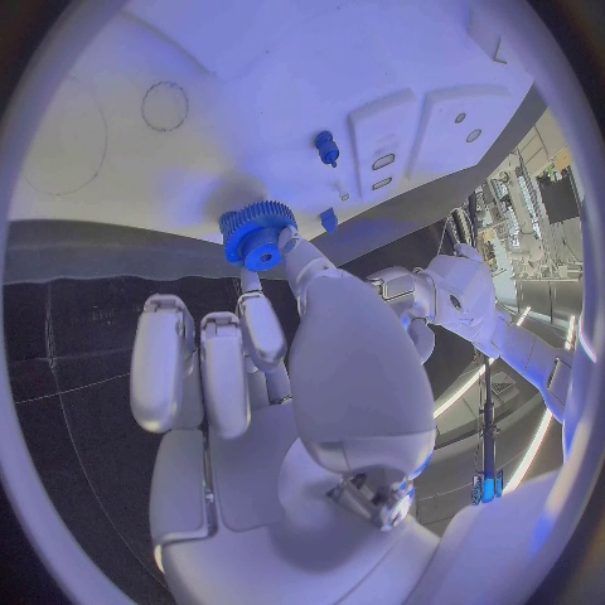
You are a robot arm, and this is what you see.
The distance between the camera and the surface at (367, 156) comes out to 11.8 centimeters.
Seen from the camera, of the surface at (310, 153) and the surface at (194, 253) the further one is the surface at (194, 253).
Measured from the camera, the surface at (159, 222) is 10.6 centimeters away.
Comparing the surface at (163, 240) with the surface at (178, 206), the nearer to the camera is the surface at (178, 206).
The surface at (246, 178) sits 11.3 centimeters from the camera.
